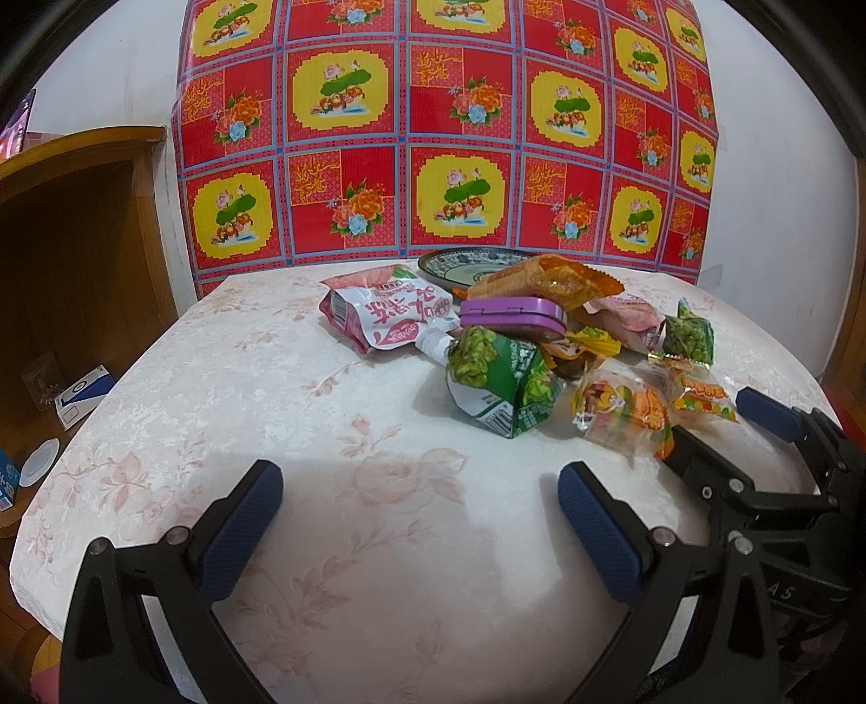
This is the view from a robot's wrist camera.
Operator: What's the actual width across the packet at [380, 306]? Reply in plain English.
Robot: My estimate is 3.0 in.
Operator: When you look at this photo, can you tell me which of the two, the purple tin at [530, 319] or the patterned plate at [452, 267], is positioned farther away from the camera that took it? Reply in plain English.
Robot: The farther one is the patterned plate.
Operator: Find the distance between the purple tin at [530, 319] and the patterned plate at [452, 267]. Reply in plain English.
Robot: Best guess: 7.9 in.
